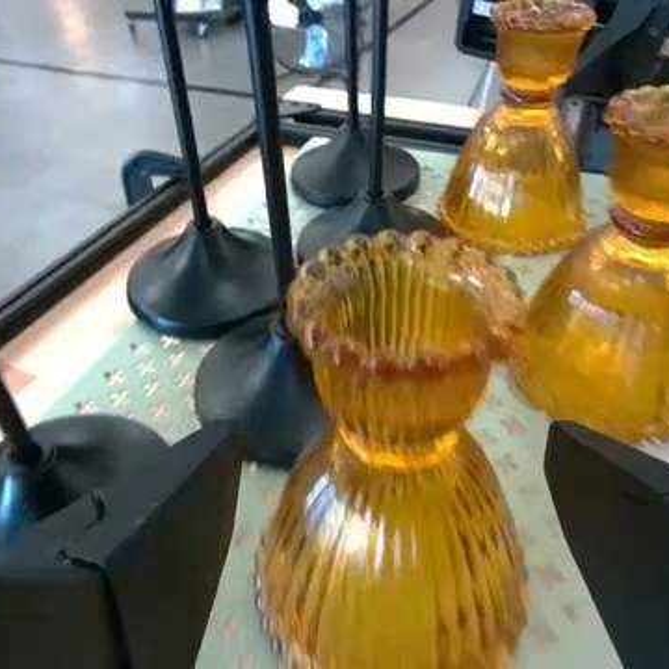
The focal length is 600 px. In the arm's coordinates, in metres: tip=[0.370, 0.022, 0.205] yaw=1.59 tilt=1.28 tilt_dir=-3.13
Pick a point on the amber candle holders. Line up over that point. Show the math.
Amber candle holders: pixel (391, 463)
Going straight down, the gripper lands at: (396, 450)
Gap right in the picture ≈ -0.002 m
Gap up in the picture ≈ -0.005 m
Picture right, in the arm's axes = (cos(yaw), sin(yaw)) = (cos(1.59), sin(1.59)) = (-0.019, 1.000)
Picture up, in the arm's axes = (-sin(yaw), cos(yaw)) = (-1.000, -0.019)
Move = gap right × picture right + gap up × picture up = -0.002 × (-0.019, 1.000) + (-0.005) × (-1.000, -0.019) = (0.005, -0.002) m
New position = tip + move = (0.370, 0.022) + (0.005, -0.002) = (0.375, 0.020) m
Length of the move = √(0.005² + (-0.002)²) = 0.005 m
Lined up to begin with (within 0.02 m)? 0.005 < 0.02, so yes
